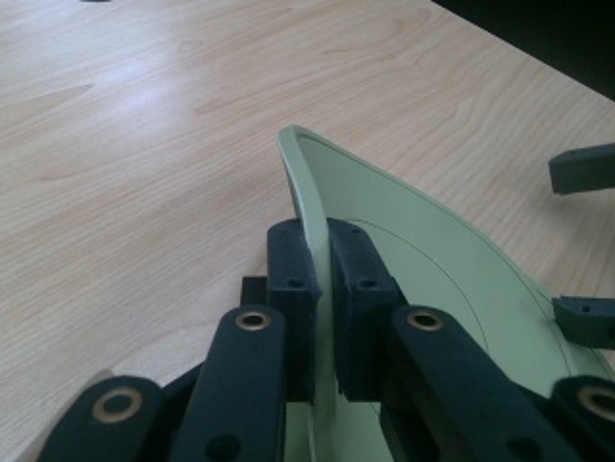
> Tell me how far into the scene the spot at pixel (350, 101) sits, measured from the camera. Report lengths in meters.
around 0.274 meters
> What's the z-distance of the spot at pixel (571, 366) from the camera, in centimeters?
around 17.6 centimeters
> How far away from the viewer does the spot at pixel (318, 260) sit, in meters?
around 0.098 meters
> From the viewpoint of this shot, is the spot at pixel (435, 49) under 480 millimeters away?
yes
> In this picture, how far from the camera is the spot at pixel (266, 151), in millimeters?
around 229 millimeters
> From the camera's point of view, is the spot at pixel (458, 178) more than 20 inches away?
no
